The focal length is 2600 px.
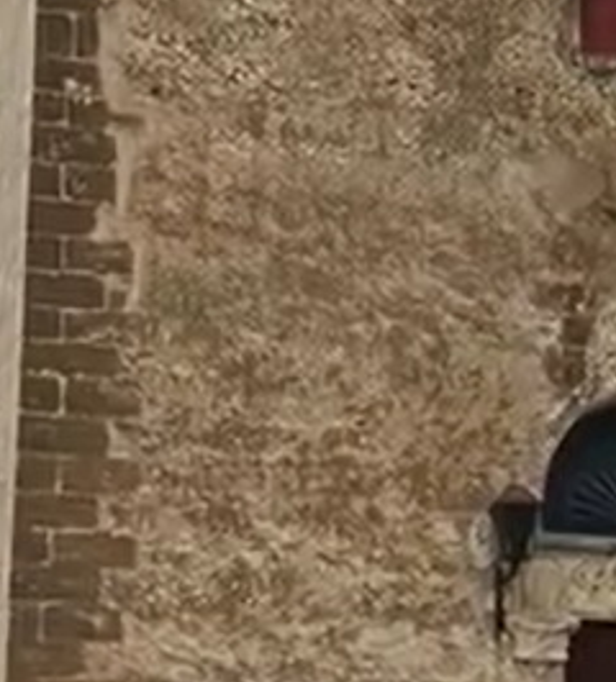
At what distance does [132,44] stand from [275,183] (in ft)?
3.24

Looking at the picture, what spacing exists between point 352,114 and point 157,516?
236 cm

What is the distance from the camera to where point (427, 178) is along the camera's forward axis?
43.7 ft

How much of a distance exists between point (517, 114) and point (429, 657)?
115 inches

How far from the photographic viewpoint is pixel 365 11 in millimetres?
13407

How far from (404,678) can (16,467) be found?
2.15 meters

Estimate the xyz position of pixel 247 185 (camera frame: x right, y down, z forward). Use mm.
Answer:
(-300, -772, 12955)

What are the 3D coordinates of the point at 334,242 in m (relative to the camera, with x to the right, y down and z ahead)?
(0.13, -0.49, 13.05)

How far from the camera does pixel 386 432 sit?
12.9 meters

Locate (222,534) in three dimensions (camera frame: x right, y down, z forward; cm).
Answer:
(-41, 92, 1249)

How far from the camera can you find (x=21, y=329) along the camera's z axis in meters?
12.4

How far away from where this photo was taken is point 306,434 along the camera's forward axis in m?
12.8

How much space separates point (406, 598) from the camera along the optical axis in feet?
41.9

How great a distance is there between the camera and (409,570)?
12.8m

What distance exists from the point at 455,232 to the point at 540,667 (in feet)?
7.38

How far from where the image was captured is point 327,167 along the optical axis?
1312 cm

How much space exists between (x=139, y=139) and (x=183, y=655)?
8.29ft

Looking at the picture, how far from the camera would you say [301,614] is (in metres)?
12.5
